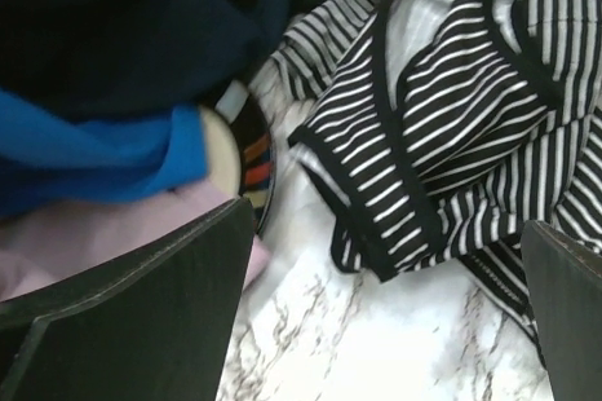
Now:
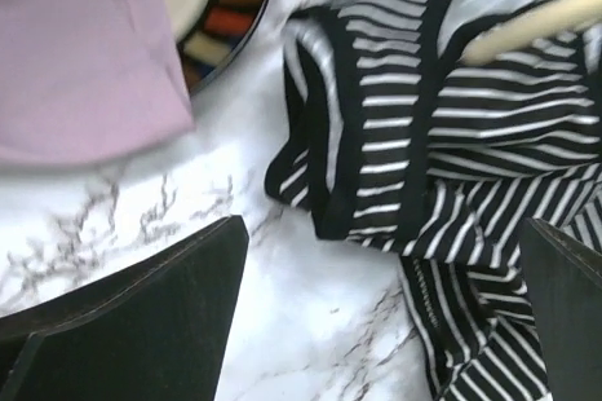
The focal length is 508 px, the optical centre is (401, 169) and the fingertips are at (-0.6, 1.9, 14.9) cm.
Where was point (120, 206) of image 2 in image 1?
[257, 334]
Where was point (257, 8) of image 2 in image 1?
[268, 153]
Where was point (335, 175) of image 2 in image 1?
[363, 233]
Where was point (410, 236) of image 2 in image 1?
[443, 245]
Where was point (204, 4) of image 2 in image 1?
[240, 170]
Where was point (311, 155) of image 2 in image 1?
[347, 229]
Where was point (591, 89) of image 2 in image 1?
[514, 60]
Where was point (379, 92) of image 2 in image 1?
[359, 161]
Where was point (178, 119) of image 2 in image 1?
[255, 256]
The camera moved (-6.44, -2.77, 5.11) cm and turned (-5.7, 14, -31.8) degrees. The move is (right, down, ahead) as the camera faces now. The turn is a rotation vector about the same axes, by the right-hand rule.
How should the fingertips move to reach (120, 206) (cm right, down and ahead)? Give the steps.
Match in image 1: (257, 334)
Lens distortion: small
With the camera's turn undone = (257, 334) rotated by (5.7, -14, 31.8) degrees = (59, 153)
Parallax in x = 59 - 120 = -61 px
Pixels from centre = 59 - 401 = -342 px
Depth = (focal length * move right - pixels from centre * move ahead) / parallax = (508 * (-6.44) - (-342) * 5.11) / (-61) = (-3271.52 - (-1747.62)) / (-61) = -1523.9 / (-61) = 25.0 cm
Right of the camera = (x - centre x) * depth / focal length = (120 - 401) * 25.0 / 508 = -13.8 cm
Down from the camera = (y - centre y) * depth / focal length = (206 - 169) * 25.0 / 508 = 1.8 cm
From the fingertips = (right, down, depth) - fingertips = (-13.8, 1.8, 25.0) - (-0.6, 1.9, 14.9) = (-13.2, -0.1, 10.1) cm
Would the fingertips close on that exact spot? no
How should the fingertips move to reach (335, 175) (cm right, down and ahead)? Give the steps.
Match in image 1: (363, 233)
Lens distortion: small
With the camera's turn undone = (363, 233) rotated by (5.7, -14, 31.8) degrees = (224, 121)
Parallax in x = 224 - 335 = -111 px
Pixels from centre = 224 - 401 = -177 px
Depth = (focal length * move right - pixels from centre * move ahead) / parallax = (508 * (-6.44) - (-177) * 5.11) / (-111) = (-3271.52 - (-904.47)) / (-111) = -2367.05 / (-111) = 21.3 cm
Right of the camera = (x - centre x) * depth / focal length = (335 - 401) * 21.3 / 508 = -2.8 cm
Down from the camera = (y - centre y) * depth / focal length = (175 - 169) * 21.3 / 508 = 0.3 cm
From the fingertips = (right, down, depth) - fingertips = (-2.8, 0.3, 21.3) - (-0.6, 1.9, 14.9) = (-2.2, -1.6, 6.4) cm
Would the fingertips close on that exact spot? no
